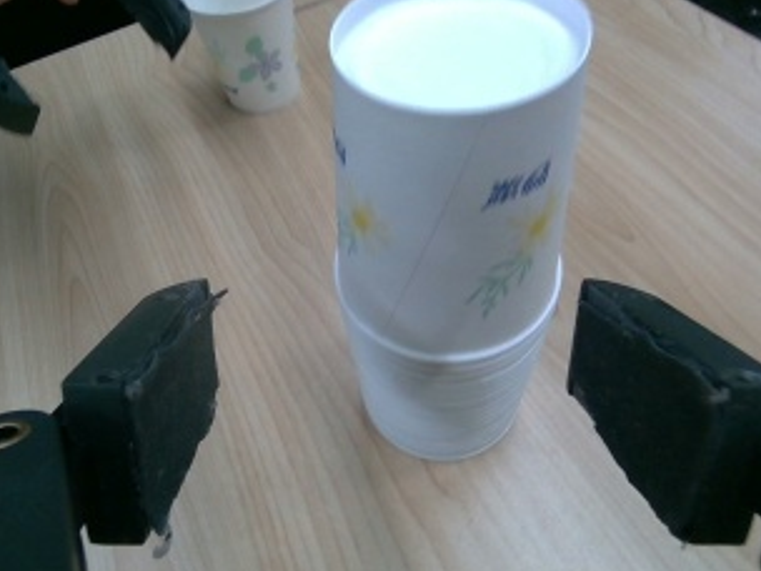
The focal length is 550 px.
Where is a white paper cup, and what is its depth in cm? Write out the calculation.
Position in the image: (441, 401)
Edges: (362, 383), (535, 359)
Span in the image = sqrt((535 - 362)**2 + (383 - 359)**2) = 175 px
Actual span ~ 6.3 cm
Depth = focal length * actual span / span in the image = 550 * 6.3 / 175 = 19.8 cm
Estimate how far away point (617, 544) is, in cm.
21.2
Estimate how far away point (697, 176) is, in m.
0.31
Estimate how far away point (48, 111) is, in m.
0.42
